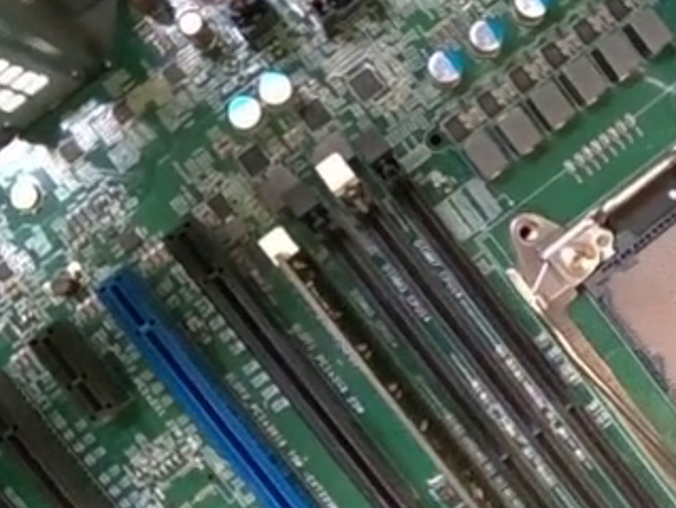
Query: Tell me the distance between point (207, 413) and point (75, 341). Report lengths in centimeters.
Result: 3.7
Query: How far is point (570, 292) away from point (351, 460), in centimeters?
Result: 6.8
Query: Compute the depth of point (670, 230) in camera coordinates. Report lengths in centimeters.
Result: 20.4
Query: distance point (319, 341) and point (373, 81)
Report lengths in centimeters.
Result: 6.6
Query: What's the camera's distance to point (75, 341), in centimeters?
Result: 21.1
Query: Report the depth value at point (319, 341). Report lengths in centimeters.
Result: 21.3
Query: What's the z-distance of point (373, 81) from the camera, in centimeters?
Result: 21.0
